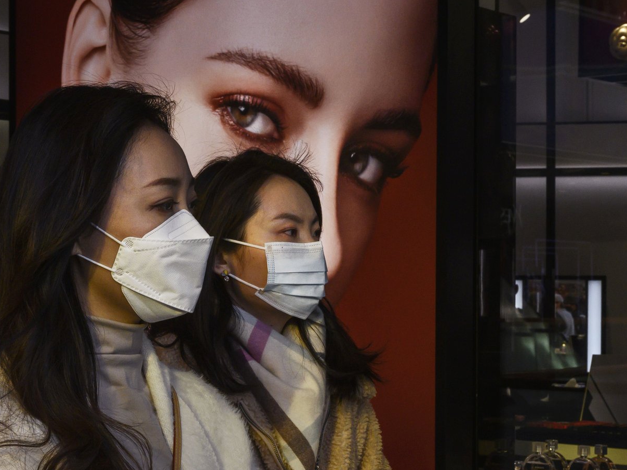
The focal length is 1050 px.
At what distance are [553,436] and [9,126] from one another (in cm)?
277

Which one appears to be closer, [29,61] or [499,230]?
[499,230]

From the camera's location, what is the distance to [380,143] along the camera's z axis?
3431 millimetres

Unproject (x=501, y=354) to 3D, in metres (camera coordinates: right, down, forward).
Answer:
(0.57, 0.36, 3.19)

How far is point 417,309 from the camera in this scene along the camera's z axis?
131 inches

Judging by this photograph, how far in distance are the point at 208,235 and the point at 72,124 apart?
1.33 ft

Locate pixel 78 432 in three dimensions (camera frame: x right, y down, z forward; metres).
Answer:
(-0.37, 0.31, 1.65)

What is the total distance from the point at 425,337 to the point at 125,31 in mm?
1751

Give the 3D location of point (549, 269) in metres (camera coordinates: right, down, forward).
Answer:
(0.70, 0.10, 3.09)

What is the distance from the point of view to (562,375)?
306cm

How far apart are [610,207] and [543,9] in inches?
25.0

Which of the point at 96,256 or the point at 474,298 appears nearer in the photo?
the point at 96,256

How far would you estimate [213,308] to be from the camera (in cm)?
262

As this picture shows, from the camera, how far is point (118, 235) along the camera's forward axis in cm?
196

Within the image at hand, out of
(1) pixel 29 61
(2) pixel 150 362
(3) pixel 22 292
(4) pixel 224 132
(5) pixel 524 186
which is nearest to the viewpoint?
(3) pixel 22 292

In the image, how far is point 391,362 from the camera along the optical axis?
134 inches

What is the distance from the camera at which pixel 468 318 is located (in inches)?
127

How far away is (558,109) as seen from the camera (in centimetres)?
309

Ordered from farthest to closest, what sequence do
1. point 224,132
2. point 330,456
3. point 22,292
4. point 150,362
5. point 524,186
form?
point 224,132
point 524,186
point 330,456
point 150,362
point 22,292

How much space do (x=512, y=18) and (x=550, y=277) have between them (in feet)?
2.60

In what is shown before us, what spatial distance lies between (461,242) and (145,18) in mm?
1614

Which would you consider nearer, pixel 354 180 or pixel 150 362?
pixel 150 362

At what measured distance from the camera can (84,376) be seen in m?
1.75
